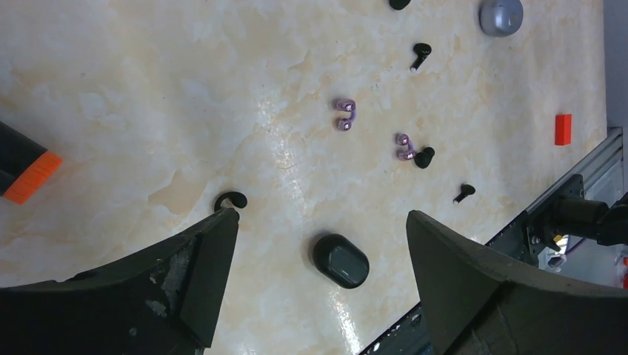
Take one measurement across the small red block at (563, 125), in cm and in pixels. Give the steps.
Actual size ≈ 5.0 cm
Edge pixels: (563, 145), (564, 115)
Size in the image = √((564 − 563)² + (145 − 115)²) = 30 px
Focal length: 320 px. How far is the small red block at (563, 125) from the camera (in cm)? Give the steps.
Distance from the camera = focal length × actual size / size in the image = 320 × 5.0 / 30 = 53.3 cm
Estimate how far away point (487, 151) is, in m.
0.436
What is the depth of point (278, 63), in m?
0.267
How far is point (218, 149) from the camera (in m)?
0.249
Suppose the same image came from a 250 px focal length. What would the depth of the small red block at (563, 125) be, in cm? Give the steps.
Distance from the camera = focal length × actual size / size in the image = 250 × 5.0 / 30 = 41.7 cm
